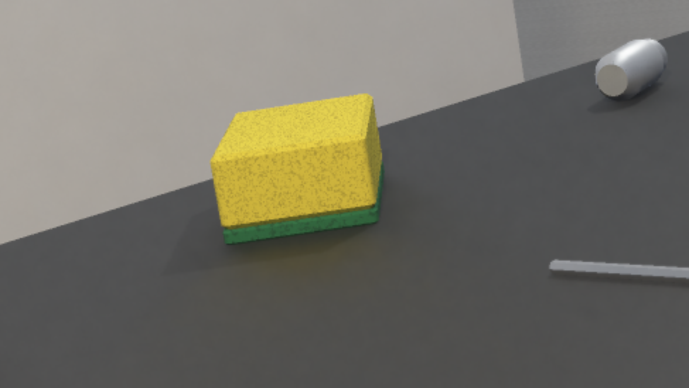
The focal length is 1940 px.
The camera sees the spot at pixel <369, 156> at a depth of 74.8 centimetres.
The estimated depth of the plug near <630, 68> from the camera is 89.2 centimetres.
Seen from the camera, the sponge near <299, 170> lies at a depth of 74.0 centimetres.
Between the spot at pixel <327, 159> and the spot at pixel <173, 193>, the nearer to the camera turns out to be the spot at pixel <327, 159>.
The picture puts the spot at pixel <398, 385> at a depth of 55.0 centimetres.
